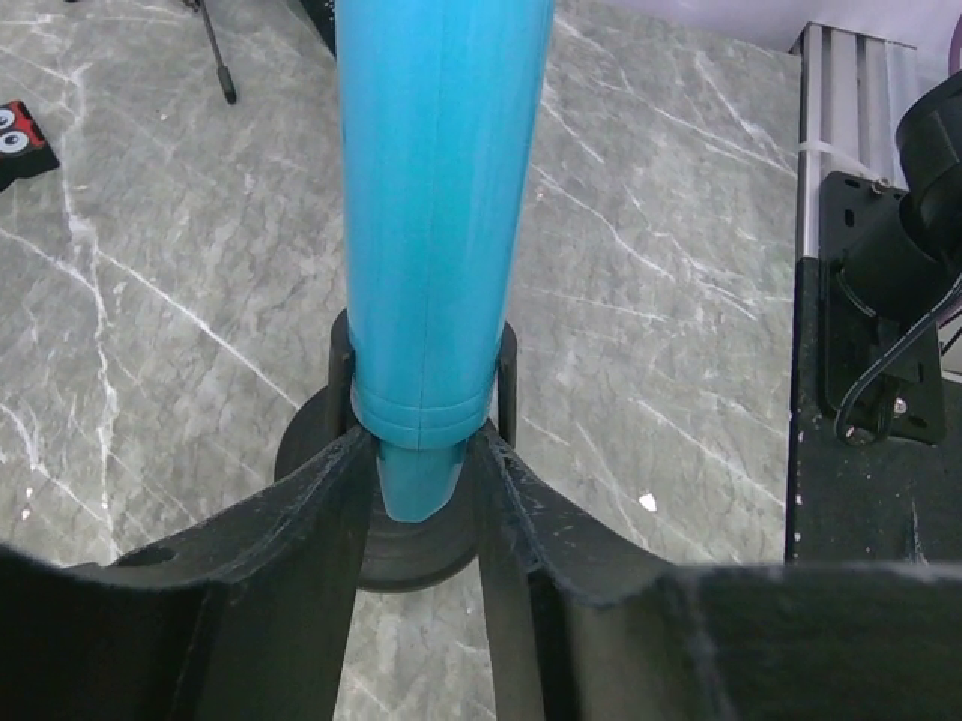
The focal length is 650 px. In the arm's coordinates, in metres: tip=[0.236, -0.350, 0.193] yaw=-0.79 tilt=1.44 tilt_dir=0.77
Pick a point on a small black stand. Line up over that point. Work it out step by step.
Small black stand: at (415, 552)
Spot straight below the gripper: (416, 440)
Gap right in the image ≈ 0.006 m
Gap up in the image ≈ 0.021 m, after correcting for the viewing angle (in raw pixels, the point is below the landing spot)
Image right, in the arm's axes = (cos(yaw), sin(yaw)) = (cos(-0.79), sin(-0.79)) = (0.704, -0.710)
Image up, in the arm's axes = (-sin(yaw), cos(yaw)) = (0.710, 0.704)
Move = gap right · image right + gap up · image up = 0.006 · (0.704, -0.710) + 0.021 · (0.710, 0.704) = (0.019, 0.011) m
New position = tip + move = (0.236, -0.350) + (0.019, 0.011) = (0.255, -0.339) m
Length of the move = √(0.019² + 0.011²) = 0.022 m
Lined up to begin with (within 0.02 m)? 0.022 ≥ 0.02, so no
